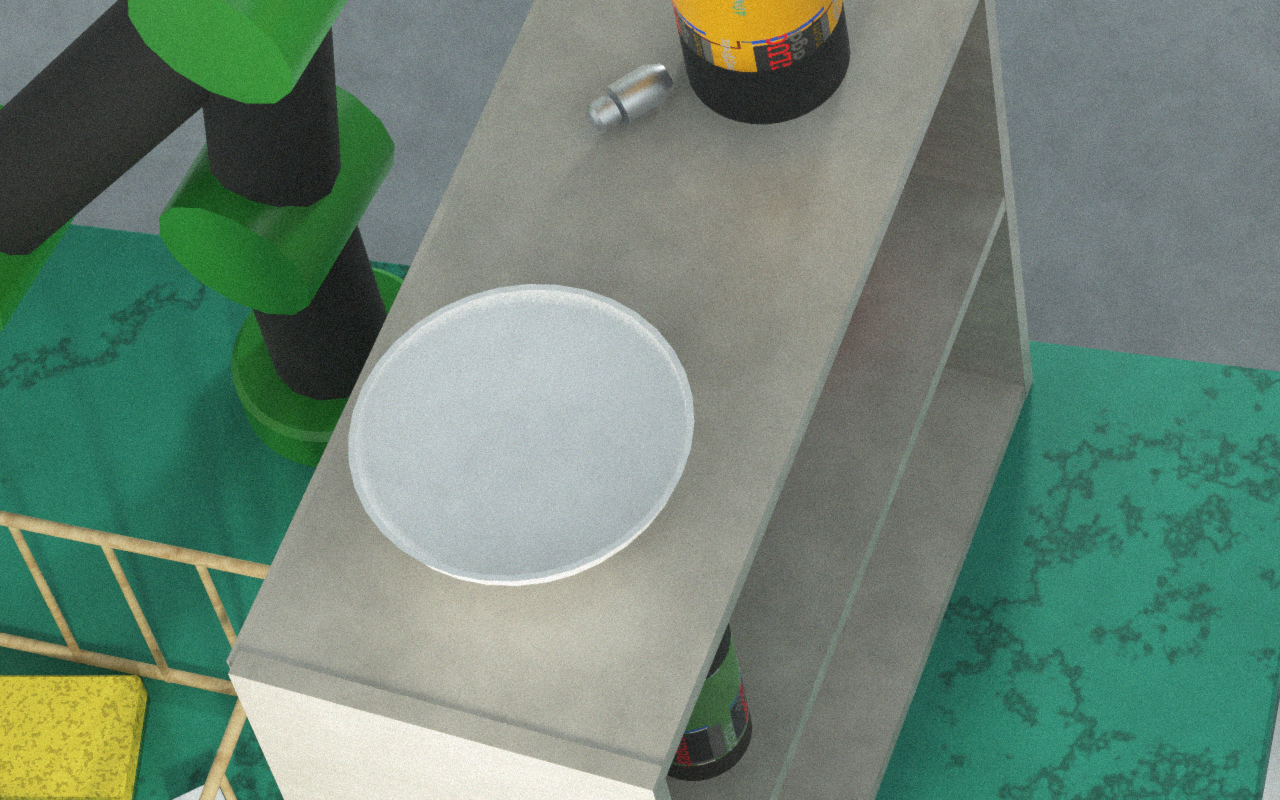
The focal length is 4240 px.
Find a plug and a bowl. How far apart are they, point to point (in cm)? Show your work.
Plug: at (630, 97), depth ≈ 192.2 cm
Bowl: at (521, 434), depth ≈ 184.9 cm
Gap in the image plane ≈ 16.0 cm
Depth gap = 192.2 − 184.9 = 7.3 cm
Total distance = √(gap in the image plane² + depth gap²) = √(16.0² + 7.3²) = 17.6 cm
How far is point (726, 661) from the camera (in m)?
1.886
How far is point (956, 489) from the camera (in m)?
2.222
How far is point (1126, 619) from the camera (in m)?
2.181
